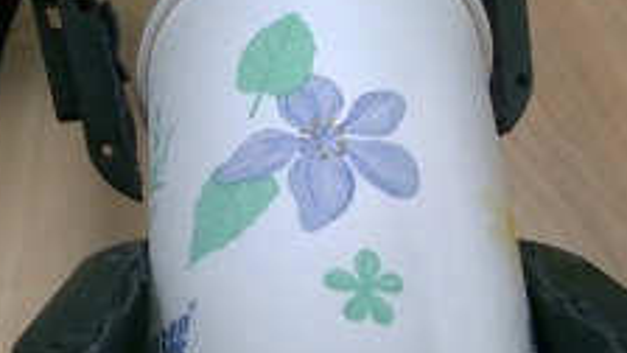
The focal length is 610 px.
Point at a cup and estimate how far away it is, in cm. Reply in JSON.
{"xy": [331, 264], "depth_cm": 7.3}
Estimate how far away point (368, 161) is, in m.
0.078
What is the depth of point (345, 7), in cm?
8.7
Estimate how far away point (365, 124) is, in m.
0.080
